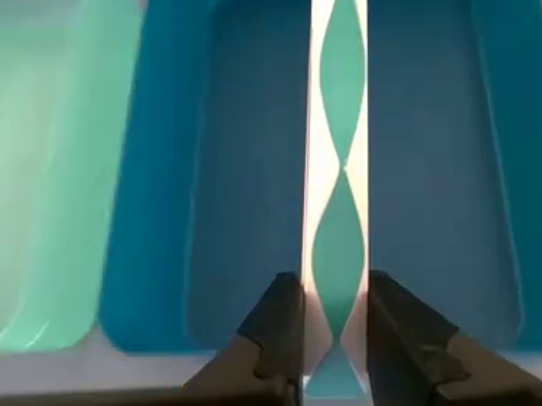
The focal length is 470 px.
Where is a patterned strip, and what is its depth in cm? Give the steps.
Position in the image: (332, 183)
Edge pixels: (306, 182), (366, 182)
Size in pixels = 366 − 306 = 60 px
True size ≈ 1.2 cm
Distance = focal length × true size / size in pixels = 470 × 1.2 / 60 = 9.4 cm
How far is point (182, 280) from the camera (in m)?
0.25
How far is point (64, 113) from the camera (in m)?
0.23
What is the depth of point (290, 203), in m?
0.26
